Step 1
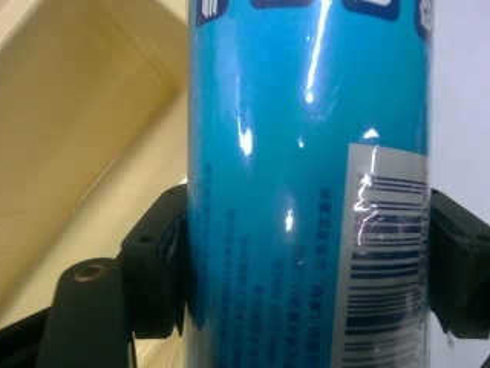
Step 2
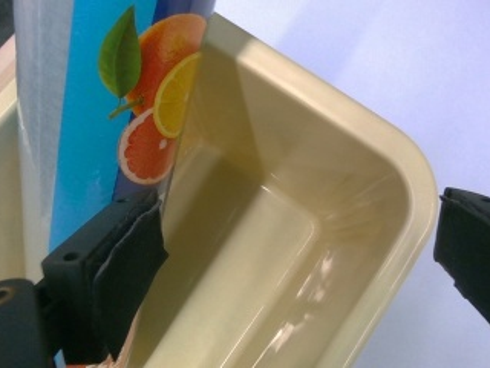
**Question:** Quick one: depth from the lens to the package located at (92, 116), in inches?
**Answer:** 4.2 inches

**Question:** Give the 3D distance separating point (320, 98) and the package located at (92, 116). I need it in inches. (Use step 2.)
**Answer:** 3.2 inches

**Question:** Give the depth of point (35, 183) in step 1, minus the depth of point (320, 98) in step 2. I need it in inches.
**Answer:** 3.6 inches

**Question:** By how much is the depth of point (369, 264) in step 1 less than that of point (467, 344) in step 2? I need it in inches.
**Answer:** 7.5 inches

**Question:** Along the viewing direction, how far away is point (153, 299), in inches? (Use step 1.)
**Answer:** 2.8 inches

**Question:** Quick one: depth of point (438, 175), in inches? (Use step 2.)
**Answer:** 10.9 inches

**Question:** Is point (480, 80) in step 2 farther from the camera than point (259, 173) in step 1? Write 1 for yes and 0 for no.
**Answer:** 1

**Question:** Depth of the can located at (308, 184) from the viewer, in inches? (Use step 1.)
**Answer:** 2.4 inches

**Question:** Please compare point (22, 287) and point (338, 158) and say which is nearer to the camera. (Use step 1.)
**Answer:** Point (338, 158)

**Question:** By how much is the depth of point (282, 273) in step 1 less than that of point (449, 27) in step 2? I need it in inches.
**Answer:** 9.6 inches

